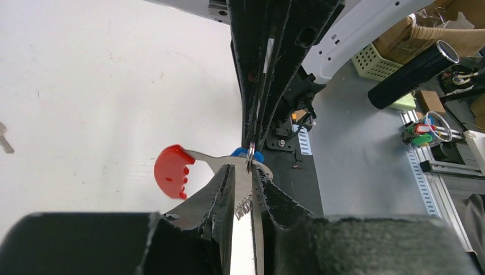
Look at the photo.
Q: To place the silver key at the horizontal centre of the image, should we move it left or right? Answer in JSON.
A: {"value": "right"}
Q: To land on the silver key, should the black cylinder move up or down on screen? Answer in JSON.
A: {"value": "down"}
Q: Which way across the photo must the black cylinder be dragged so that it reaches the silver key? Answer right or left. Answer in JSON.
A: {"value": "left"}
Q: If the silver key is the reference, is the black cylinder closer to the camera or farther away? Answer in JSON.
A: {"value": "farther"}
